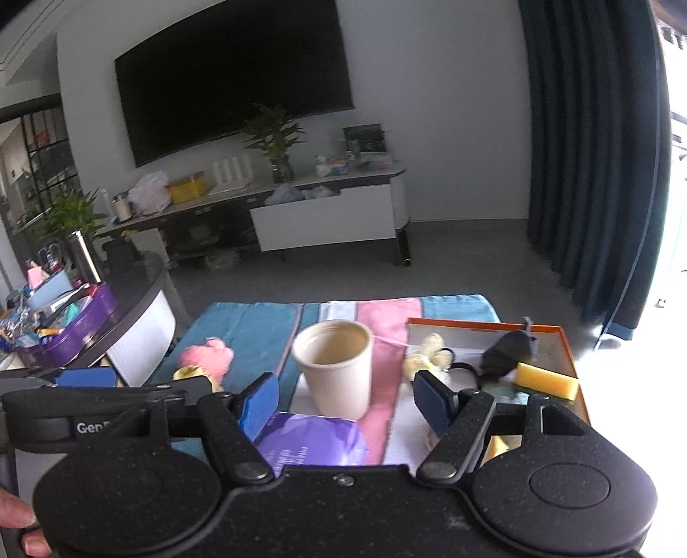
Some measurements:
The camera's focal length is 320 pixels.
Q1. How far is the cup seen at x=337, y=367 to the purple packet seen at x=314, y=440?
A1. 7.3 cm

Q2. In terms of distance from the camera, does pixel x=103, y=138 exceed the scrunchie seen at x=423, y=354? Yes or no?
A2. Yes

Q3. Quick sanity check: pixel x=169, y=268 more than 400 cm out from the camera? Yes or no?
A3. No

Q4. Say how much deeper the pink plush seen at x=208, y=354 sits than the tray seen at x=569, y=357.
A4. 11.3 cm

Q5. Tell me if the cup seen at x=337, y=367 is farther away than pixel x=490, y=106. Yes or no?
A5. No

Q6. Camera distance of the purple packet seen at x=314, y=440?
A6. 26.0 cm

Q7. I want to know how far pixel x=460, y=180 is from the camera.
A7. 150.4 cm

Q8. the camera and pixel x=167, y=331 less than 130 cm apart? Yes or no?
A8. Yes

